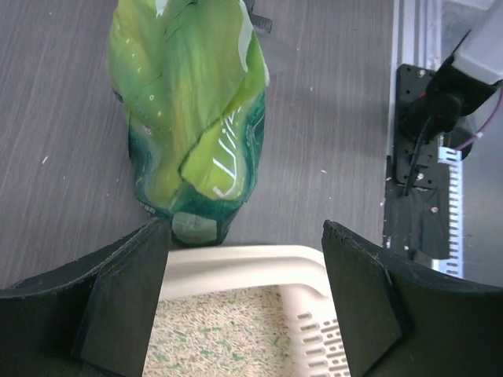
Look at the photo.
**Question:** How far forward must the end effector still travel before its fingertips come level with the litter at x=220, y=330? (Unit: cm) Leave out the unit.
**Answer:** 3

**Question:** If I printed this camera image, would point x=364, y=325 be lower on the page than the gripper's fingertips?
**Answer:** yes

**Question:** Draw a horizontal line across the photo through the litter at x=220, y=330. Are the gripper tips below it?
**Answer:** no

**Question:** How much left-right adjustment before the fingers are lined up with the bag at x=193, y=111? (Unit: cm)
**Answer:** left 3

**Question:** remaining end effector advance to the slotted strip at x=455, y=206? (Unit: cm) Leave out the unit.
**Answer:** 20

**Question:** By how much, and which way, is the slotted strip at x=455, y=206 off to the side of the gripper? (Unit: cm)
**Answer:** right 32

